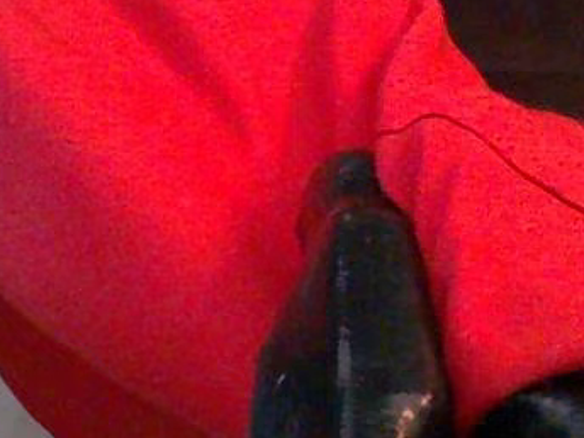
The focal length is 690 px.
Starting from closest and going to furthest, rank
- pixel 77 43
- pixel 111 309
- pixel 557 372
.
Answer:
pixel 557 372 < pixel 111 309 < pixel 77 43

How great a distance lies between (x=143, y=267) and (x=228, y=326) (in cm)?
1.6

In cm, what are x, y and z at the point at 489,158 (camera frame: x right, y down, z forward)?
(2.1, -0.7, 7.2)

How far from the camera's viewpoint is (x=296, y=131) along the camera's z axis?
0.388 ft

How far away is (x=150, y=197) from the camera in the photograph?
0.10 m

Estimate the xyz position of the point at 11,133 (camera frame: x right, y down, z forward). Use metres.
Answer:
(-0.048, -0.015, 0.119)

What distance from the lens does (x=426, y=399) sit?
0.05 metres

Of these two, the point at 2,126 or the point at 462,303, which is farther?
the point at 2,126

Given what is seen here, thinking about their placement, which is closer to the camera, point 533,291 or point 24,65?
point 533,291

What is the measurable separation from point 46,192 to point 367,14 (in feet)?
0.21

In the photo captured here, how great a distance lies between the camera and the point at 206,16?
133mm

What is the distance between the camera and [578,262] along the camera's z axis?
6.0 cm

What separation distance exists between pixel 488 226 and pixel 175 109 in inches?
2.87

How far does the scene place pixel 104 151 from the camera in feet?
0.36

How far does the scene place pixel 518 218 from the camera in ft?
0.21

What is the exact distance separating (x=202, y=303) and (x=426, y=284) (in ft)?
0.15

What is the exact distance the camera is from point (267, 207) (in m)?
0.11

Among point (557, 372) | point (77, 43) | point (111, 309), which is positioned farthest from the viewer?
point (77, 43)

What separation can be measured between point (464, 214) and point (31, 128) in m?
0.08

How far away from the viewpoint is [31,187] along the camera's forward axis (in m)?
0.12

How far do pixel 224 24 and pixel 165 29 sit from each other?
12 millimetres

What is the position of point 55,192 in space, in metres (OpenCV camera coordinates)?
(-0.038, -0.004, 0.112)

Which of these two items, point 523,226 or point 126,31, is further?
point 126,31
